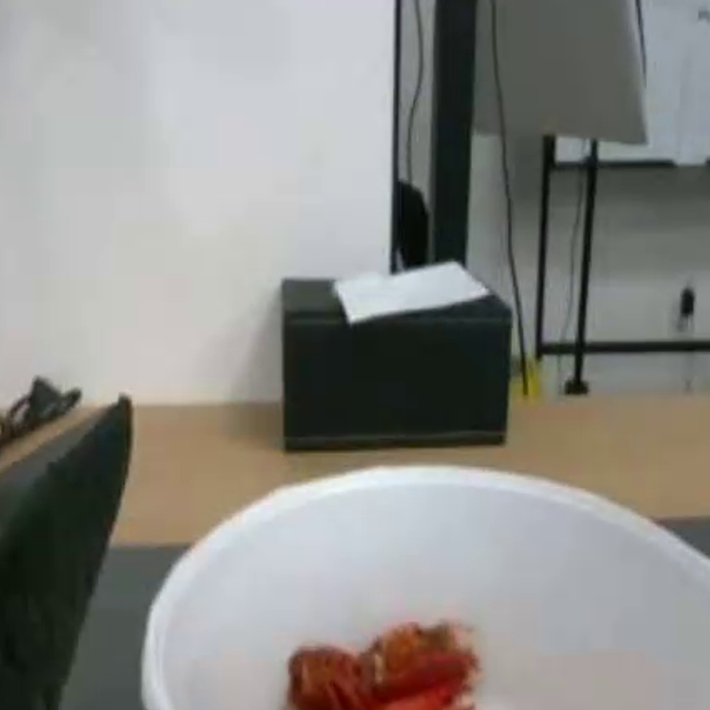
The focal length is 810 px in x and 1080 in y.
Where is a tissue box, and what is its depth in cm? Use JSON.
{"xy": [419, 379], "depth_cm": 71.2}
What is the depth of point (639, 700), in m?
0.352
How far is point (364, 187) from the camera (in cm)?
79.9
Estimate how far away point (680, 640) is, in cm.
33.5
